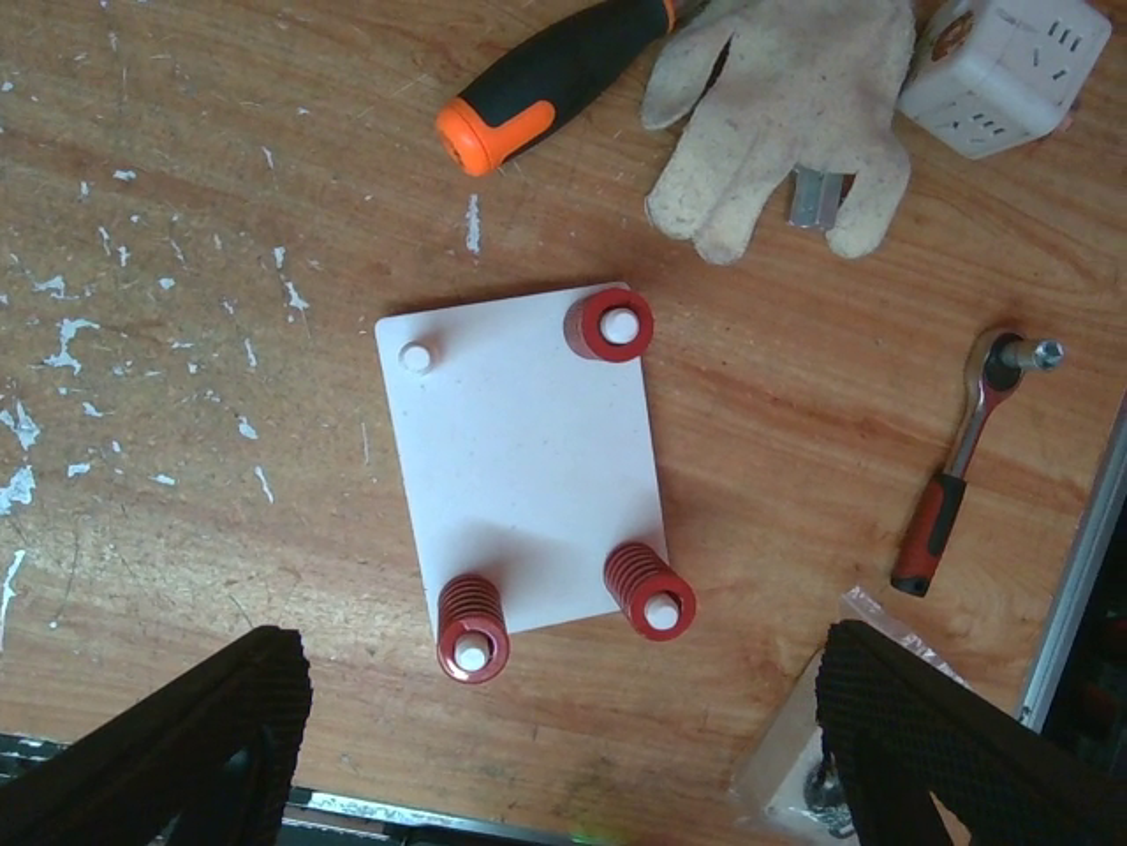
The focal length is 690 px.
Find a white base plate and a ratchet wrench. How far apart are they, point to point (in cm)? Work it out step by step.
White base plate: at (522, 436), depth ≈ 32.5 cm
Ratchet wrench: at (1004, 353), depth ≈ 35.5 cm
Offset across the image ≈ 25.5 cm
Depth offset = 35.5 − 32.5 = 3.0 cm
Total distance = √(offset across the image² + depth offset²) = √(25.5² + 3.0²) = 25.7 cm
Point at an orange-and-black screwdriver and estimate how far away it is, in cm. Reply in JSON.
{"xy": [550, 78], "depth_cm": 28.8}
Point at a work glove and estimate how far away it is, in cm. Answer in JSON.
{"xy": [807, 71], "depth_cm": 29.2}
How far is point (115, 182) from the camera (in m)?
0.301
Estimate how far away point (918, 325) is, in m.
0.363
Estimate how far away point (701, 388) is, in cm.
35.0
